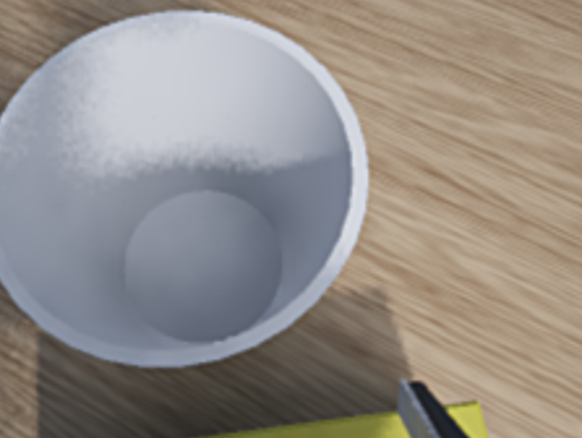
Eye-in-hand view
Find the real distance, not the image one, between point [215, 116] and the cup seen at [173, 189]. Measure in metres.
~0.040 metres.
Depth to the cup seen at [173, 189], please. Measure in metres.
~0.196 metres.
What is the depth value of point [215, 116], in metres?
~0.167 metres.
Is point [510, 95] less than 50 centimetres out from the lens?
Yes.
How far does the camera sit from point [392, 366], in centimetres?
~18.7 centimetres.
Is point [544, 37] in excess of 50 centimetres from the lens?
No.
